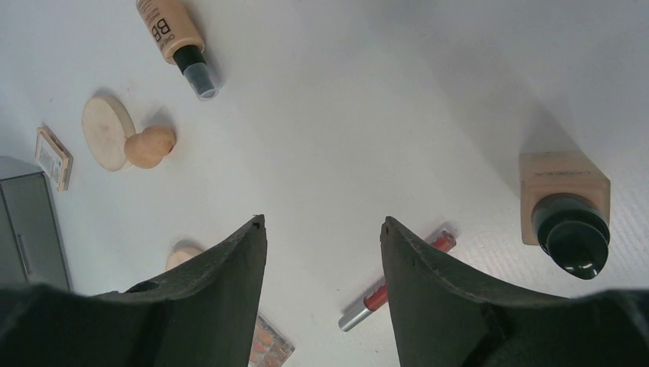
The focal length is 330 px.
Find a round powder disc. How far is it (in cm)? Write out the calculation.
Pixel: (106, 122)
Edges: (98, 97), (121, 168)
Span in the image = sqrt((121 - 98)^2 + (168 - 97)^2) = 75 px
Real span ≈ 8.5 cm
Depth = focal length * real span / span in the image = 330 * 8.5 / 75 = 37.4 cm
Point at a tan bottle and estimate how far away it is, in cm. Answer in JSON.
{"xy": [564, 183], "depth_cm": 13.8}
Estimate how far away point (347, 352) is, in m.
0.31
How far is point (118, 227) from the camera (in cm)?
45.3
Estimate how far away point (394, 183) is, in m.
0.24
